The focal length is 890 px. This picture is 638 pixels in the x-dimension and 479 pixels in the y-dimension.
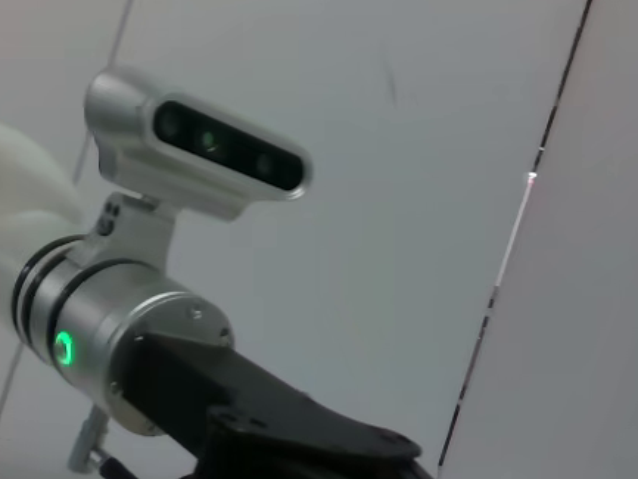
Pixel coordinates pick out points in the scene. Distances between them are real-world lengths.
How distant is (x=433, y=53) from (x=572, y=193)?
19.1cm

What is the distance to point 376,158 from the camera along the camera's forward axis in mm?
836

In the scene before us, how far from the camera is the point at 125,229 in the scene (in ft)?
1.312

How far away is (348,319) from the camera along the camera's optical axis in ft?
2.768

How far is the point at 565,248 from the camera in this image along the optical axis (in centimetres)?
85.6

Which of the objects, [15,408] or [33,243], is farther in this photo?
[15,408]

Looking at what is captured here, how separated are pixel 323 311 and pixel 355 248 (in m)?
0.067

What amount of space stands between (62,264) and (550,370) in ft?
1.809

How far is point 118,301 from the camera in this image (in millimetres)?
375

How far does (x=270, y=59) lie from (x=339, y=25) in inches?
2.85

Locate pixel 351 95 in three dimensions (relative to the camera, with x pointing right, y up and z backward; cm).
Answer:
(2.9, 13.1, -81.9)

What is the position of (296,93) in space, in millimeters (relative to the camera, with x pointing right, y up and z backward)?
(-20, 130, -800)

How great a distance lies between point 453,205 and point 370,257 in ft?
0.325

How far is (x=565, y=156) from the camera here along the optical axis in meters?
0.891

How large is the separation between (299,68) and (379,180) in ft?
0.420

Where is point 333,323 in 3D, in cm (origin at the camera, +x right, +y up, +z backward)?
(1.4, -7.9, -83.9)

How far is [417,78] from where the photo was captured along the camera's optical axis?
0.842m

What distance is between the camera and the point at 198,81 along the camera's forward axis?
0.766 m

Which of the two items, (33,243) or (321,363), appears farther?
(321,363)

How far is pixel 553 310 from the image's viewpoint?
846 millimetres

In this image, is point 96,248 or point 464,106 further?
point 464,106
